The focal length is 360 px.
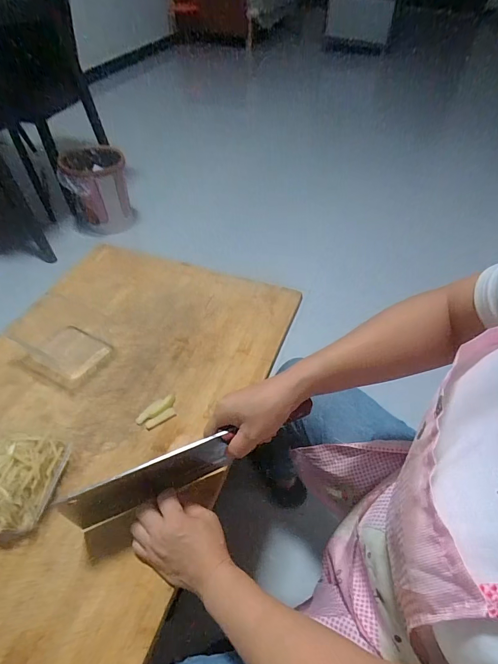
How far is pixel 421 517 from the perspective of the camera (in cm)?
20.0

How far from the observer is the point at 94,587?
35.8cm

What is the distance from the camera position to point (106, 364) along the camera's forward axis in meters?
0.588

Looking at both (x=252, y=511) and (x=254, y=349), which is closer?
(x=254, y=349)

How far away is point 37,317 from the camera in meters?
0.656

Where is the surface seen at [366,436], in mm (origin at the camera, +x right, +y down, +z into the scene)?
(182, 162, 519)

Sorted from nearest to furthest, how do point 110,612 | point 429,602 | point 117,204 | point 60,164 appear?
point 429,602, point 110,612, point 60,164, point 117,204

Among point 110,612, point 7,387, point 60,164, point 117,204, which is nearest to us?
point 110,612

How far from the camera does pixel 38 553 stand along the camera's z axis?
0.382 m

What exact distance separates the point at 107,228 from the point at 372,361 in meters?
1.745

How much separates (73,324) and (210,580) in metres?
0.496

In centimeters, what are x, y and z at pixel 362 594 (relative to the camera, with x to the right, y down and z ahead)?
(13.5, 31.0, 36.5)

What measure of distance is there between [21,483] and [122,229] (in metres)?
1.721

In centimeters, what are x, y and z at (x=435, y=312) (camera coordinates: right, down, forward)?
(19.3, -1.5, 37.1)

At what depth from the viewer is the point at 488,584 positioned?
0.501ft

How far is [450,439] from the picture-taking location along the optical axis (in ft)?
0.794

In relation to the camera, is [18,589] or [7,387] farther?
[7,387]

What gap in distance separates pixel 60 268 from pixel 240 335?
1.363m

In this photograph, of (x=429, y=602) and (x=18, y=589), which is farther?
(x=18, y=589)

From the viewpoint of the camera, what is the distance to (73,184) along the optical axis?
1623 mm

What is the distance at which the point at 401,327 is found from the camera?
0.376m

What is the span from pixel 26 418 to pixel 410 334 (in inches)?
20.31

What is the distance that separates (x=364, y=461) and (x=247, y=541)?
0.458 meters
